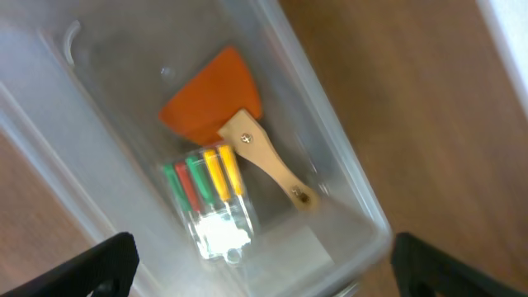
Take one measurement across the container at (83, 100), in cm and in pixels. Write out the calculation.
True size ≈ 33.3 cm
Edge pixels: (19, 148), (351, 148)
Size in the image = 351 - 19 = 332 px
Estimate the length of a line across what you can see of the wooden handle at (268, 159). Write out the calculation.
True size ≈ 13.1 cm
Edge pixels: (229, 120), (315, 206)
Size in the image = sqrt((315 - 229)^2 + (206 - 120)^2) = 122 px
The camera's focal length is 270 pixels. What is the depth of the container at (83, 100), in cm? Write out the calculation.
Distance = focal length * true size / size in the image = 270 * 33.3 / 332 = 27.1 cm
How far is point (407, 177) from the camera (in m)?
0.31
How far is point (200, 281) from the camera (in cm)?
29.7
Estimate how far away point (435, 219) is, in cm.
32.5
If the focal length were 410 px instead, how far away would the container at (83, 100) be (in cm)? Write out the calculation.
Distance = focal length * true size / size in the image = 410 * 33.3 / 332 = 41.1 cm
